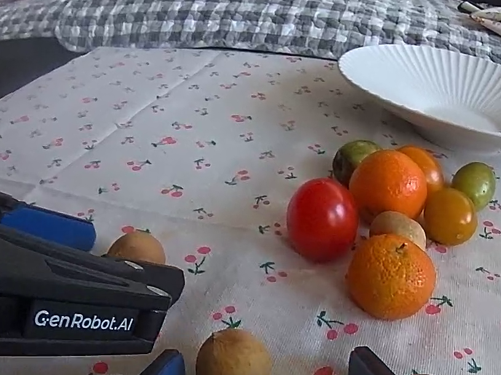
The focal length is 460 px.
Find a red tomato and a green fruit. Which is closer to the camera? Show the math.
Red tomato: at (321, 218), depth ≈ 20.6 cm
Green fruit: at (474, 180), depth ≈ 24.8 cm
Comparison: 20.6 < 24.8
Answer: red tomato
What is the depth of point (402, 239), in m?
0.186
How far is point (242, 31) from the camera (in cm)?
48.8
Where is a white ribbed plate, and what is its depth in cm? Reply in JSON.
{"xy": [464, 102], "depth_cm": 37.7}
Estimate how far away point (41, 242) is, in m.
0.113
